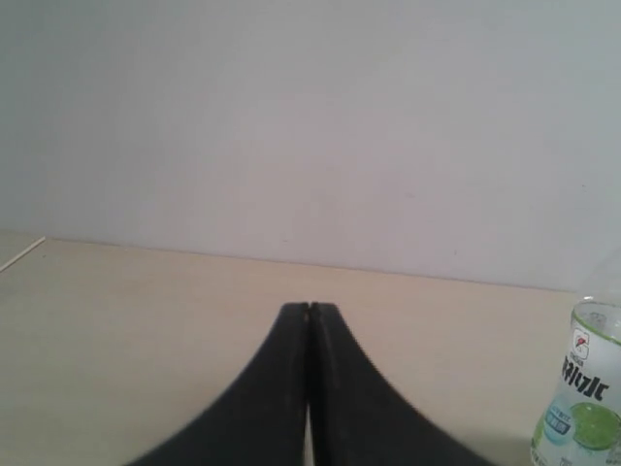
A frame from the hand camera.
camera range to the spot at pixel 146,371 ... 45.7 cm.
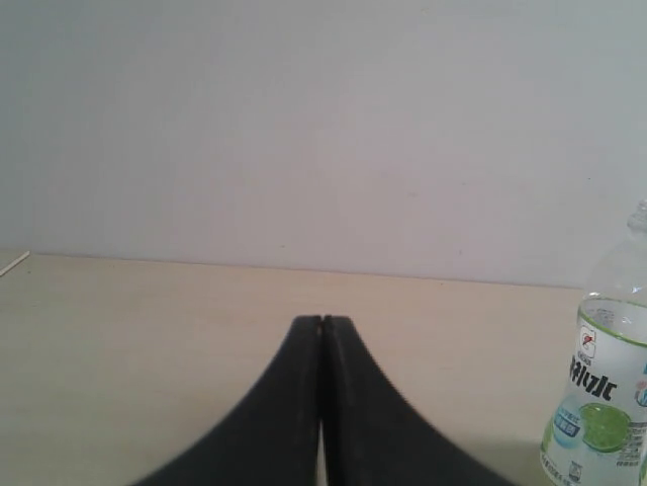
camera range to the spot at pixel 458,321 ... 61.4 cm.
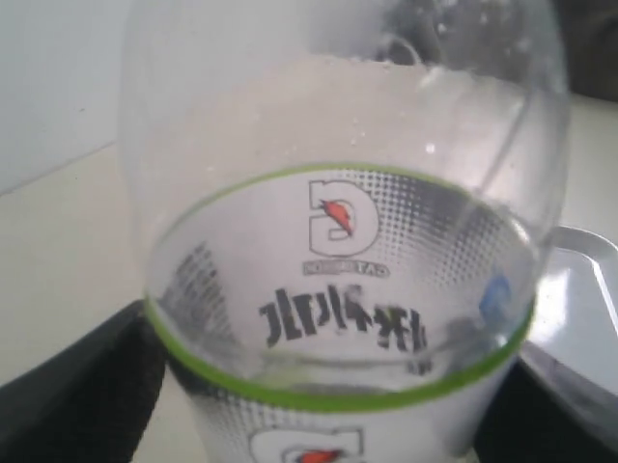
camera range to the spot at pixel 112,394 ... 9.0 cm.
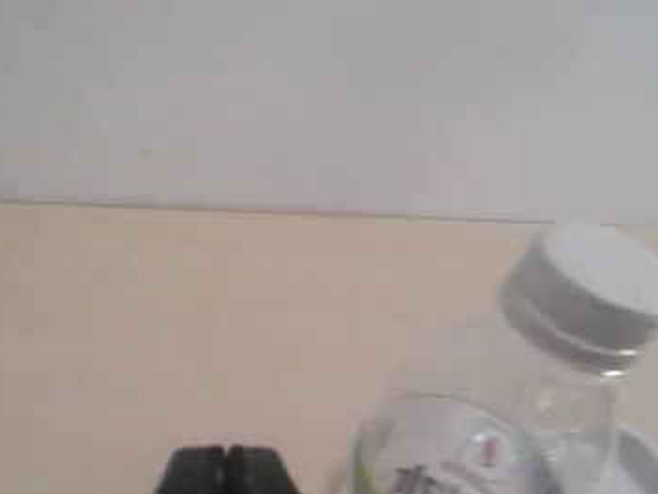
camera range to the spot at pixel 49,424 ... 43.2 cm.
